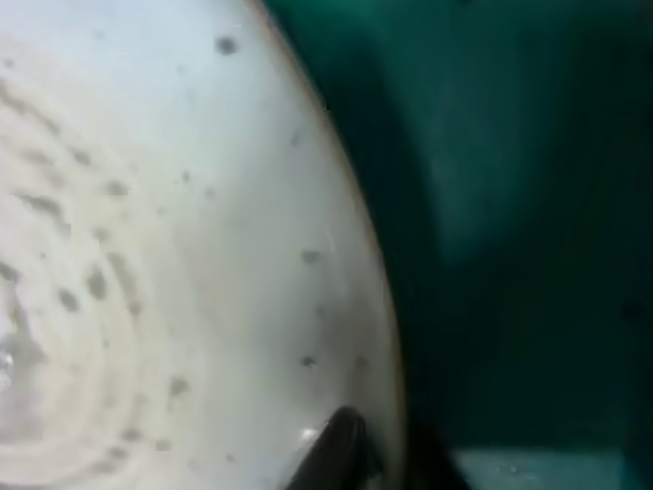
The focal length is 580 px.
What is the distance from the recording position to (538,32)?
0.075m

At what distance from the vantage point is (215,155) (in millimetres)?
94

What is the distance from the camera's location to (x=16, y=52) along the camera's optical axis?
0.096 m

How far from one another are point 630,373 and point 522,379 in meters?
0.016

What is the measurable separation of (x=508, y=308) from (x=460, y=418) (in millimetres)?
22

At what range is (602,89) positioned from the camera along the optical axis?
0.245 ft

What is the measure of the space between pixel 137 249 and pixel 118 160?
0.016 metres

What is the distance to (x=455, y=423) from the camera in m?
0.097

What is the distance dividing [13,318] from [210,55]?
65mm

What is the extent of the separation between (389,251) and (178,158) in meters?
0.038

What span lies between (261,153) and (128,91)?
2.4 cm

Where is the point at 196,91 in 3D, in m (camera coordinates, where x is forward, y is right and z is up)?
(0.091, -0.020, 0.024)

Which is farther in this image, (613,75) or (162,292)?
(162,292)

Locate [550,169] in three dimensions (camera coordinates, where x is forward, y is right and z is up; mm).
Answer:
(80, 32, 11)

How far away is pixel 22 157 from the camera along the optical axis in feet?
0.334

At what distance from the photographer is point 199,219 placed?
9.9 centimetres

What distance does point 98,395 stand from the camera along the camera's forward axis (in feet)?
0.377

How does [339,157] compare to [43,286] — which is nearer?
[339,157]

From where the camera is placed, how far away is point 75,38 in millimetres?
94

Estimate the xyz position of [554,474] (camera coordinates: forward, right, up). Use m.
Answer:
(0.094, 0.038, -0.038)

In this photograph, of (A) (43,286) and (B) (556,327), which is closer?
(B) (556,327)
